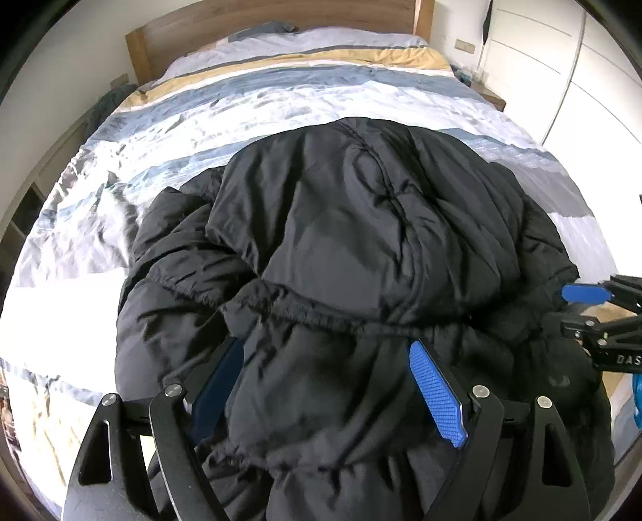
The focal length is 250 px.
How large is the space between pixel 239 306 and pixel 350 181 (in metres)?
0.12

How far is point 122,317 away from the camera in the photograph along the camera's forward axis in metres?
0.15

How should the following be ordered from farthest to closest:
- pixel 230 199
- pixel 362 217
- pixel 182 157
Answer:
pixel 182 157 → pixel 230 199 → pixel 362 217

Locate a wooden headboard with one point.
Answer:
[281,9]

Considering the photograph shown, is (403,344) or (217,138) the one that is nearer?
(403,344)

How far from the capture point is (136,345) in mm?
133

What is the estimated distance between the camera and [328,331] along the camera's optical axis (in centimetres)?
14.7

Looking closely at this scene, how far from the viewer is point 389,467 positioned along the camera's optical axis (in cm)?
11.7

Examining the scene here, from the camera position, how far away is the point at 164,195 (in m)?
0.22

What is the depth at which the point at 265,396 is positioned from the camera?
0.410ft

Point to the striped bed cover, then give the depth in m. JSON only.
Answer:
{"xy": [249, 100], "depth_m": 0.529}

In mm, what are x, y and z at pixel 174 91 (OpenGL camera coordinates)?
(-662, 790, -704)

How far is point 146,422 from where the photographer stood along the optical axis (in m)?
0.05

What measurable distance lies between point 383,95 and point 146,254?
0.67 m

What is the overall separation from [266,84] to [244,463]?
34.43 inches

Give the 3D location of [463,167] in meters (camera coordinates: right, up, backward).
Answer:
(0.138, 0.105, -0.204)

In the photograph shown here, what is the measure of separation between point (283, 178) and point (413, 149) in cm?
12.7

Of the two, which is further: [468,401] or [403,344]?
[403,344]

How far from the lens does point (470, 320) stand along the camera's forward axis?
0.488 ft
